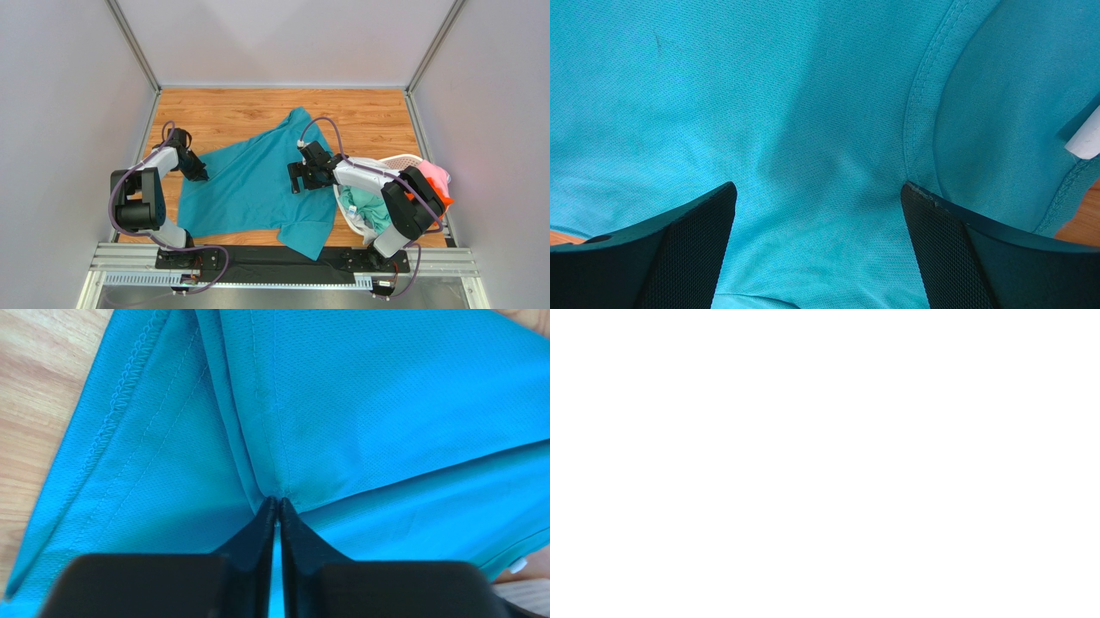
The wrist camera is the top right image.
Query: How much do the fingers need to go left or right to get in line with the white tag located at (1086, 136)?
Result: 115 mm right.
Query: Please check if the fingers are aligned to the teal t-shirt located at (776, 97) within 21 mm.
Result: No.
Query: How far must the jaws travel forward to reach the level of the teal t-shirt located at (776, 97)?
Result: About 31 mm.
